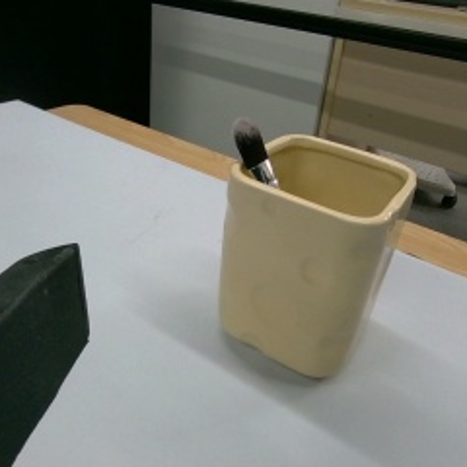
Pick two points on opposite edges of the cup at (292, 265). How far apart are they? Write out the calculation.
Physical size ≈ 12.6 cm
Edge pixels: (262, 351), (336, 144)
Apparent size = √((336 − 262)² + (351 − 144)²) = 220 px
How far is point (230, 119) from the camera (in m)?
1.65
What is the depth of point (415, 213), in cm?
173.6
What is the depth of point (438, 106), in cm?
124.8
